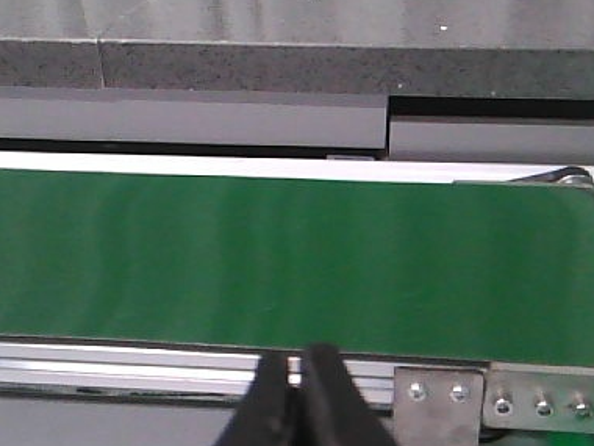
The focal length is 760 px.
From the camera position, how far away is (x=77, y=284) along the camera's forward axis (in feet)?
1.12

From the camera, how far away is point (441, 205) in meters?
0.40

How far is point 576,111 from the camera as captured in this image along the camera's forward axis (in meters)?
0.58

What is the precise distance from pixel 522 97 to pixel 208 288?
328mm

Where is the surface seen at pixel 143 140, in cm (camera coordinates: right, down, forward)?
(-12.6, -6.8, 62.4)

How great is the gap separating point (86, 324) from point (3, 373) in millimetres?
38

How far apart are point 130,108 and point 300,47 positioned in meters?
0.15

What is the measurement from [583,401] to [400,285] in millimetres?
87

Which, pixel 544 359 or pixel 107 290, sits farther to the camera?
pixel 107 290

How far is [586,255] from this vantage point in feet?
1.15

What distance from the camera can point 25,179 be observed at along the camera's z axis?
0.44 meters

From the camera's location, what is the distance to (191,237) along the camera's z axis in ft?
1.23

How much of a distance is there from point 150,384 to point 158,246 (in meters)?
0.08

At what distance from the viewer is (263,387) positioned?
10.0 centimetres

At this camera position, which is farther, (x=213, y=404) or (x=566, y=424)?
(x=213, y=404)

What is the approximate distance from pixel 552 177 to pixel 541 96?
0.07 metres

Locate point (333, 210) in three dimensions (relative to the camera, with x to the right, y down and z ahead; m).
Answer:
(0.019, -0.006, 0.394)

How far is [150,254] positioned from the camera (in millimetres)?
362

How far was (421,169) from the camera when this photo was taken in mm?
590

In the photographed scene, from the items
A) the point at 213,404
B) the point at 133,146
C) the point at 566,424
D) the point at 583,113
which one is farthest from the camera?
the point at 133,146

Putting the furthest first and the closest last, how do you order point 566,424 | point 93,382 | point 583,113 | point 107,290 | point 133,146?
1. point 133,146
2. point 583,113
3. point 107,290
4. point 93,382
5. point 566,424

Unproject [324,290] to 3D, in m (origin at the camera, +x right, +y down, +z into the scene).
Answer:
(0.012, 0.029, 0.332)

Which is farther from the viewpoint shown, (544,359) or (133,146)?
(133,146)
